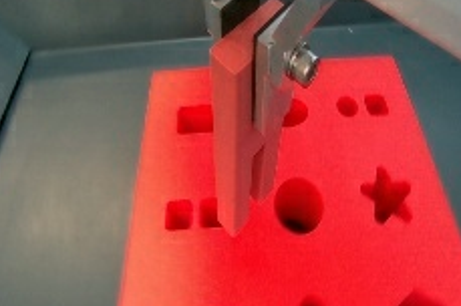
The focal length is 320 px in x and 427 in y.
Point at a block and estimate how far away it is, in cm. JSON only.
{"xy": [351, 290], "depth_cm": 19.8}
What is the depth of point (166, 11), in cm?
37.6
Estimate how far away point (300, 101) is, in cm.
27.4
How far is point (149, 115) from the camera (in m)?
0.27
